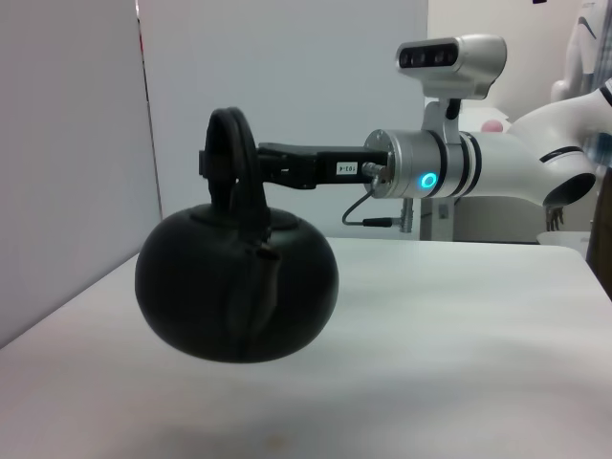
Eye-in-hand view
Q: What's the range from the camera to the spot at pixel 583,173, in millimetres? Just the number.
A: 465
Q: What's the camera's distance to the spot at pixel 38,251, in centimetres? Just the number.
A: 64.2
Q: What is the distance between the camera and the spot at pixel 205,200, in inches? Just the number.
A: 35.7
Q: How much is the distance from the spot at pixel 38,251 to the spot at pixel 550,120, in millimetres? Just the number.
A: 528
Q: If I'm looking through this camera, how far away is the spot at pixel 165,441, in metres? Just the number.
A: 0.434
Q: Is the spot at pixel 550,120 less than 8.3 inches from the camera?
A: no
